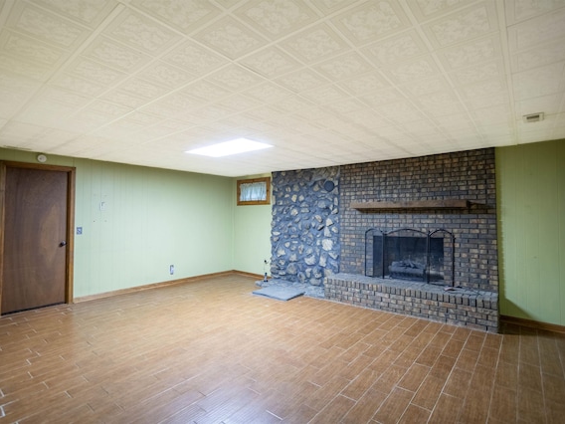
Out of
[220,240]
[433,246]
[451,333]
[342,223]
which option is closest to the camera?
[451,333]

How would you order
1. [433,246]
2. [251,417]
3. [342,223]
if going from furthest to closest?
1. [342,223]
2. [433,246]
3. [251,417]

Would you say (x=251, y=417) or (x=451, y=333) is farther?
(x=451, y=333)

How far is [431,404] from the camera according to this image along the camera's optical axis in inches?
86.6

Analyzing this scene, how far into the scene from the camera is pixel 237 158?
473 centimetres

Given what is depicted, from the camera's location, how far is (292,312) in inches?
172

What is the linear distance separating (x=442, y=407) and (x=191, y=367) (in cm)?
203

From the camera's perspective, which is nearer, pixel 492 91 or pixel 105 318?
pixel 492 91

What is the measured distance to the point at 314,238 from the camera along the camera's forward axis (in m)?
5.73

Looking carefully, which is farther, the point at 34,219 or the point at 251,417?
the point at 34,219

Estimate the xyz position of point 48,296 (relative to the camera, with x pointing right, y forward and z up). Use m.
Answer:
(-3.48, 4.57, -1.25)

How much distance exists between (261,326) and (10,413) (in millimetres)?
2315

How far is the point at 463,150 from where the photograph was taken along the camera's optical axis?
4.12 metres

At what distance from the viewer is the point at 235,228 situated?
7234 mm

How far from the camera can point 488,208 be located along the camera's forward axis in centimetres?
399

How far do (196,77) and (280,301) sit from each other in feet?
12.4

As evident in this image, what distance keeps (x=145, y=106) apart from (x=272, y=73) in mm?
1201

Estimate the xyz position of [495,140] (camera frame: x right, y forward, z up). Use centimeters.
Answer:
(251, 359, 84)

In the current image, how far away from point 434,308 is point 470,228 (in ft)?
3.87

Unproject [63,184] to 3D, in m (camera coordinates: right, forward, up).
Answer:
(-3.36, 4.71, 0.42)

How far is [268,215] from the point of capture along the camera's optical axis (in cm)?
655

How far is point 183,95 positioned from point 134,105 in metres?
0.50

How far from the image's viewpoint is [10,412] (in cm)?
211
